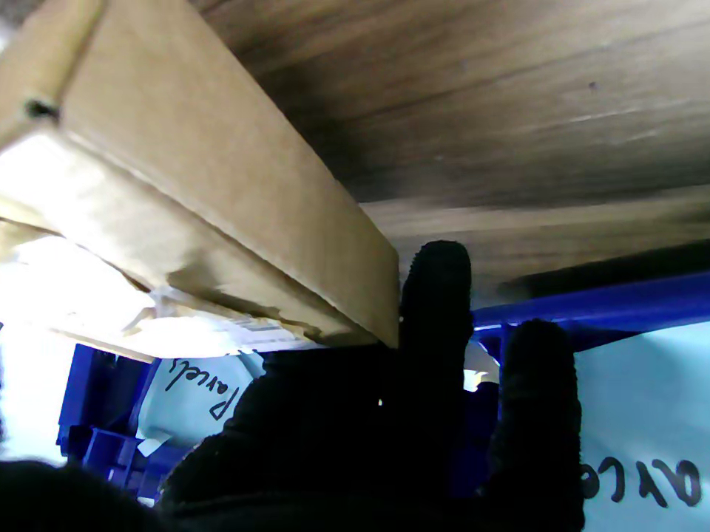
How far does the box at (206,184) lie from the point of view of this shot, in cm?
5.6 cm
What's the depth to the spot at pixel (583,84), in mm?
84 mm
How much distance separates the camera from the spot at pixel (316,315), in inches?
3.4 in
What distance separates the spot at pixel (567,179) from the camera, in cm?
11.2 cm
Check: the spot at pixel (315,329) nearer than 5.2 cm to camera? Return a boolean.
false
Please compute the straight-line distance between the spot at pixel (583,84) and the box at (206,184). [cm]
7.5 cm
